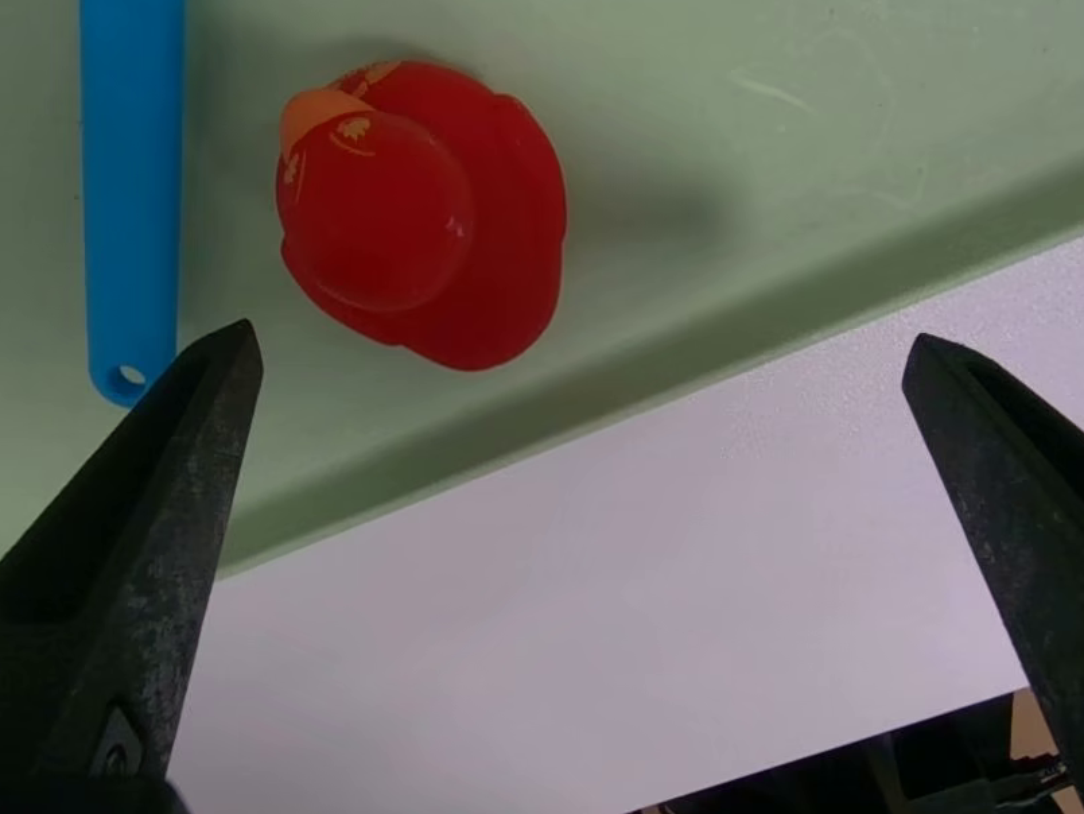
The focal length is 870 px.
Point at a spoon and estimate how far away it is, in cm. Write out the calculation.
Pixel: (128, 154)
Endpoints: (80, 152), (182, 152)
Size in the image = 182 - 80 = 102 px
Real size ~ 1.5 cm
Depth = focal length * real size / size in the image = 870 * 1.5 / 102 = 12.8 cm
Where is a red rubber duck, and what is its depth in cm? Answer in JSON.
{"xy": [422, 214], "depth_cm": 11.4}
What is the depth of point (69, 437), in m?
0.17
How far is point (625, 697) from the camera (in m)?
0.23
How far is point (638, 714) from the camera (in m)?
0.23
